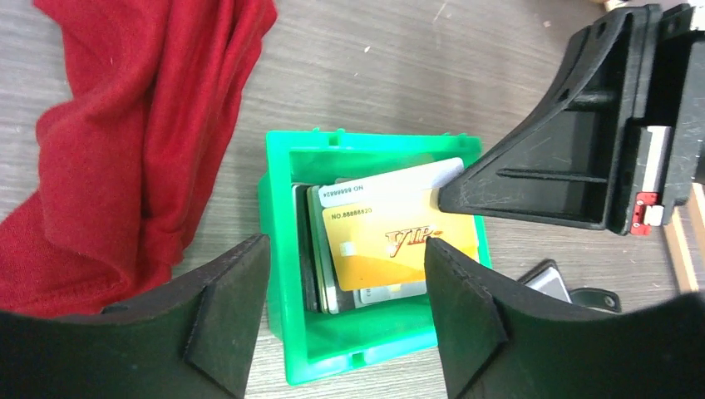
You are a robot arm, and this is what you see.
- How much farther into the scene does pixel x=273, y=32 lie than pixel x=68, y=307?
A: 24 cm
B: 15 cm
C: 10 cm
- C
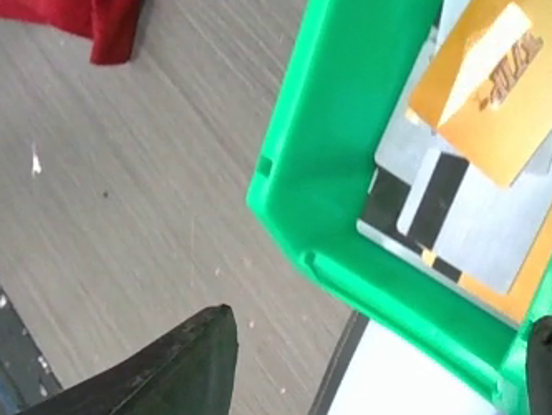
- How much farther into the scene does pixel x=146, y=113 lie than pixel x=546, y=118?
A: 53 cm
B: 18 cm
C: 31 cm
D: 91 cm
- B
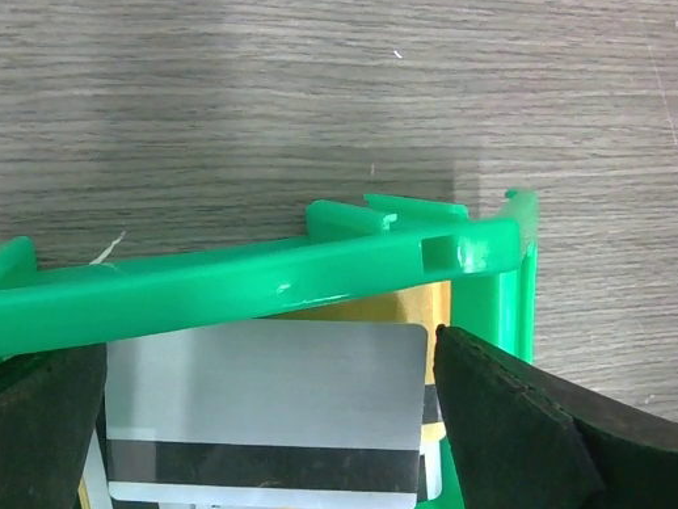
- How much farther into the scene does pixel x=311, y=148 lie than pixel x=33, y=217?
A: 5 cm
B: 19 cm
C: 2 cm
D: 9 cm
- C
